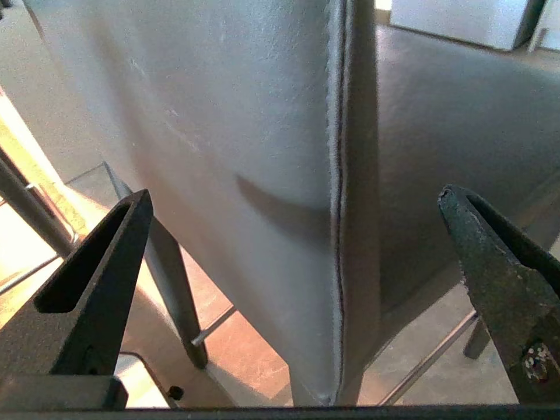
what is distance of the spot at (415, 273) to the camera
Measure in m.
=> 0.241
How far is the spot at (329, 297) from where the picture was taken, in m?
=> 0.161
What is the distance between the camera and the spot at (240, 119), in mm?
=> 135
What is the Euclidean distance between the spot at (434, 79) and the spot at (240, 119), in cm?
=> 34.0
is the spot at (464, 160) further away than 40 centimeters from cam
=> no
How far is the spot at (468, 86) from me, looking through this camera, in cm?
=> 38.6
